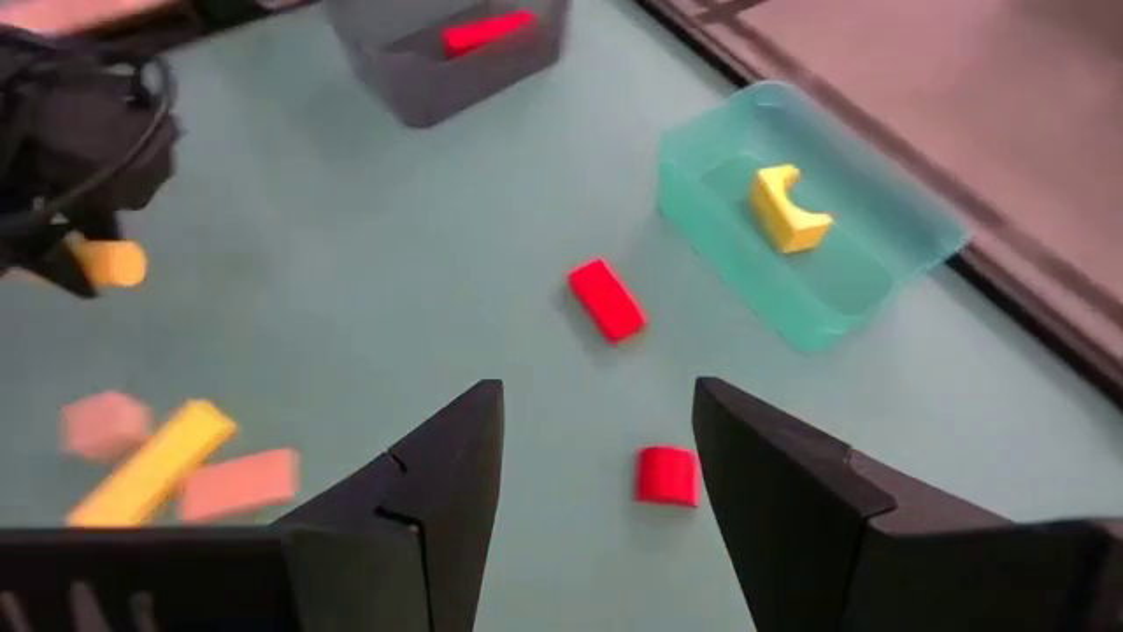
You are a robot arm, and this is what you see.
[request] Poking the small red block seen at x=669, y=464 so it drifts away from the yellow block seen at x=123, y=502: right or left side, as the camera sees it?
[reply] left
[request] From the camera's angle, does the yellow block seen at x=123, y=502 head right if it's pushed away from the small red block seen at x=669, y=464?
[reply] no
